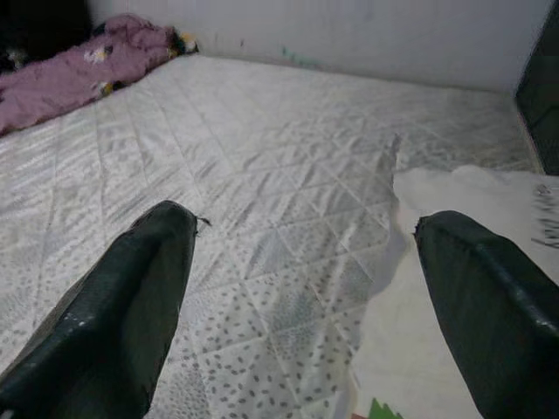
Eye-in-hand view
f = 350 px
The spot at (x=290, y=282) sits 22.0 inches from the camera.
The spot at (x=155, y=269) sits 2.8 inches from the camera.
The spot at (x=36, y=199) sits 28.3 inches from the camera.
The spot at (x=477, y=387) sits 3.0 inches from the camera.
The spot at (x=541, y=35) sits 41.7 inches from the camera.
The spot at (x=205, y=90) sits 47.7 inches from the camera.
